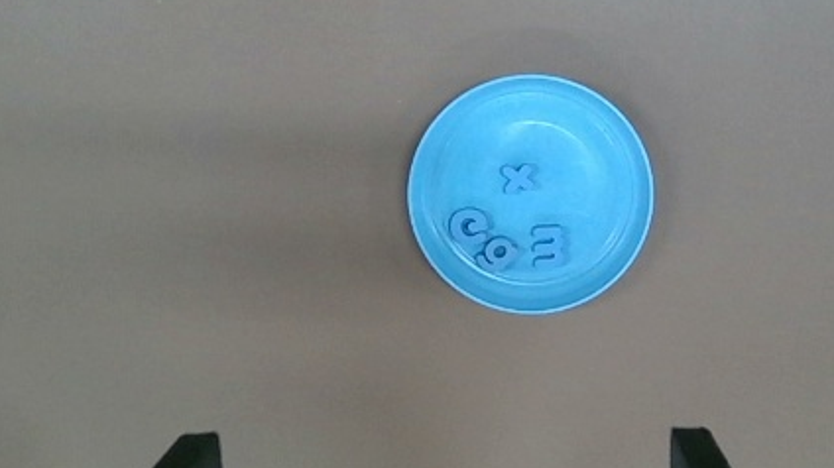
[request] Does the blue plate fit in 120 millimetres of space side to side?
[reply] No.
[request] From the camera, how far is the blue plate?
[reply] About 628 millimetres.
